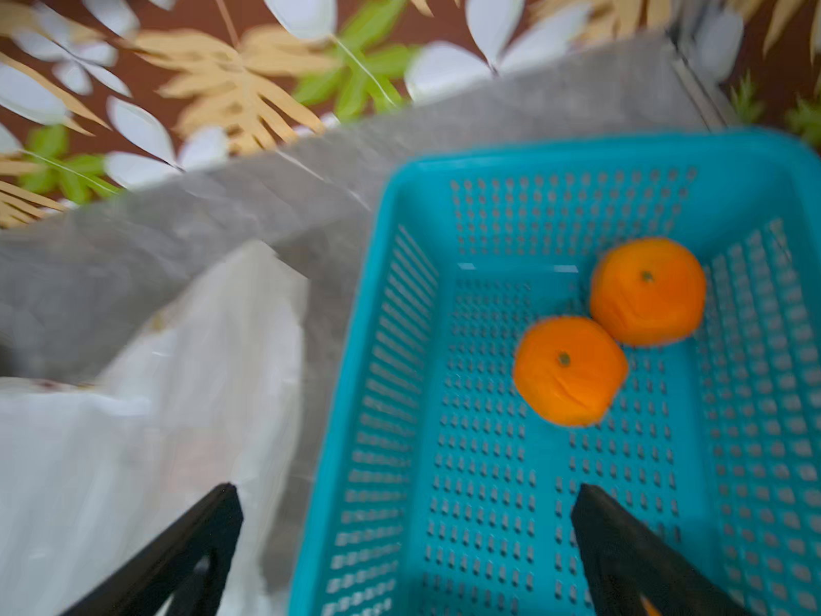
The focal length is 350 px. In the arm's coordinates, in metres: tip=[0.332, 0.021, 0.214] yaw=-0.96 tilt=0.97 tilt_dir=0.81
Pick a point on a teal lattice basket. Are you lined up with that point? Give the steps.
Teal lattice basket: at (743, 450)
Where the gripper would land if lowered vertically: (476, 501)
Gap right in the image ≈ 0.163 m
Gap up in the image ≈ 0.027 m
Image right, in the arm's axes = (cos(yaw), sin(yaw)) = (cos(-0.96), sin(-0.96)) = (0.574, -0.819)
Image up, in the arm's axes = (-sin(yaw), cos(yaw)) = (0.819, 0.574)
Move = gap right × image right + gap up × image up = 0.163 × (0.574, -0.819) + 0.027 × (0.819, 0.574) = (0.116, -0.118) m
Goal = tip + move = (0.332, 0.021) + (0.116, -0.118) = (0.448, -0.097) m
Distance to move = √(0.116² + (-0.118)²) = 0.165 m
Lined up (within 0.02 m)? 0.165 ≥ 0.02, so no
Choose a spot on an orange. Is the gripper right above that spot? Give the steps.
Orange: at (572, 364)
Where the gripper would land if lowered vertically: (476, 501)
Gap right in the image ≈ 0.076 m
Gap up in the image ≈ 0.077 m
Image right, in the arm's axes = (cos(yaw), sin(yaw)) = (cos(-0.96), sin(-0.96)) = (0.574, -0.819)
Image up, in the arm's axes = (-sin(yaw), cos(yaw)) = (0.819, 0.574)
Move = gap right × image right + gap up × image up = 0.076 × (0.574, -0.819) + 0.077 × (0.819, 0.574) = (0.107, -0.018) m
Goal = tip + move = (0.332, 0.021) + (0.107, -0.018) = (0.439, 0.003) m
Distance to move = √(0.107² + (-0.018)²) = 0.109 m
Lined up (within 0.02 m)? 0.109 ≥ 0.02, so no
